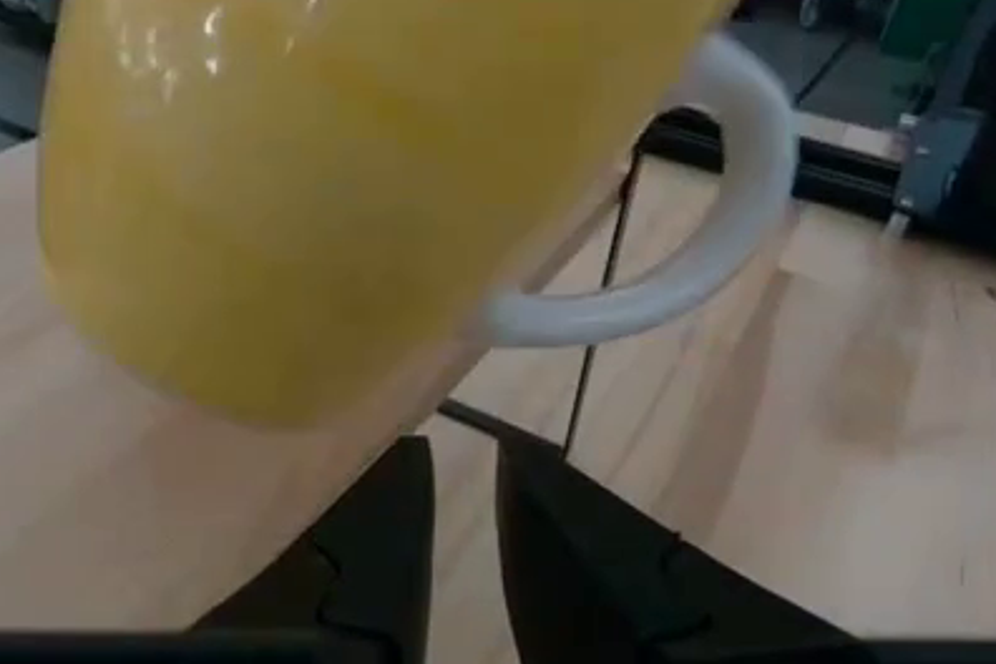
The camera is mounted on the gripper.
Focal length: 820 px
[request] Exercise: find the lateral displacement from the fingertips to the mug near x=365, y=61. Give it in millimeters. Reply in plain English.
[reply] Relative to the jaws, the side-to-side position of the mug near x=365, y=61 is 14 mm to the left.
